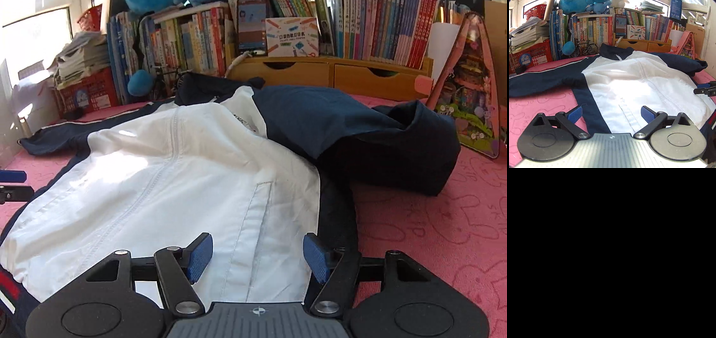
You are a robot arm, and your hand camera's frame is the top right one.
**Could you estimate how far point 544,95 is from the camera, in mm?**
245

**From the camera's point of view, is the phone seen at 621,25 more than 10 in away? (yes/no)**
Yes

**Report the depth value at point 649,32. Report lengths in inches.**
23.0

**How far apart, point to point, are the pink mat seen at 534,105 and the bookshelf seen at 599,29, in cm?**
50.8

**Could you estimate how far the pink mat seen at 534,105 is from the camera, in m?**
0.205

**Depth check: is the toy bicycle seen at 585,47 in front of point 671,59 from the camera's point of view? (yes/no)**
No

